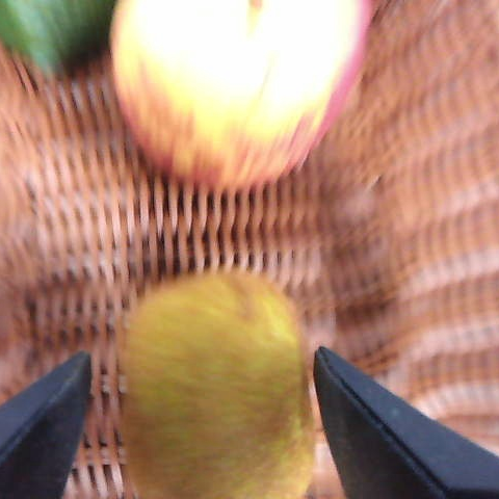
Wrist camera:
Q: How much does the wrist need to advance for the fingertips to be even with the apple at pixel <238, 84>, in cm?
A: 1.9 cm.
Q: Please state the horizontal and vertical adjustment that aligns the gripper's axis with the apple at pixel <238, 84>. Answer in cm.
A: 0.7 cm to the right; 6.8 cm up.
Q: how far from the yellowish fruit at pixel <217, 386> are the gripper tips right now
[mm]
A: 8 mm.
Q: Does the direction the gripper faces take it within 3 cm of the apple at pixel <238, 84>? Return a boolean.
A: False
